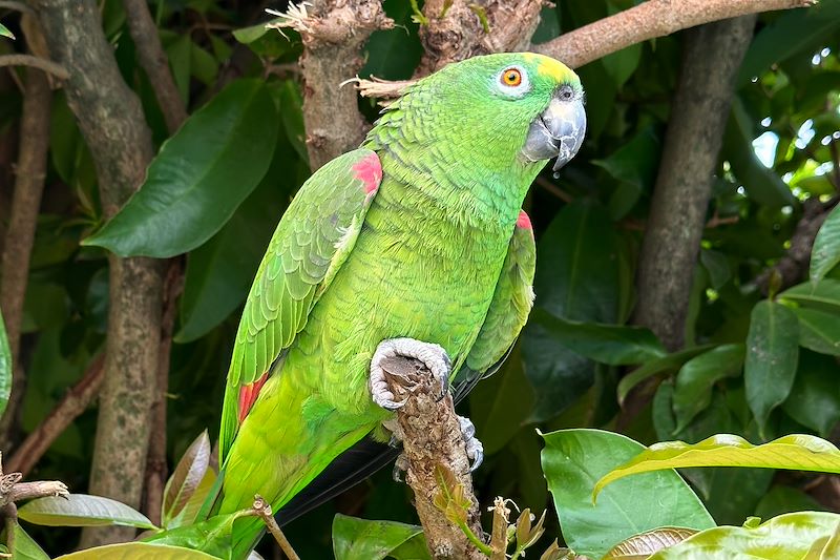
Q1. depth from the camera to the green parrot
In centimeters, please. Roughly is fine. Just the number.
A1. 75

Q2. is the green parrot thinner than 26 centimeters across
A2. yes

